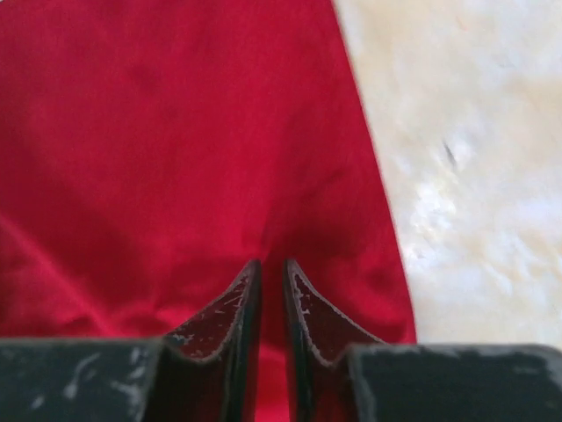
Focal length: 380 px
1. Sighting down the gripper, is the cloth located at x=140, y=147 within 4.2 centimetres of that line?
No.
2. Give the along-axis distance from the fingertip plane to the cloth. I need it in cm.
~3.6 centimetres.
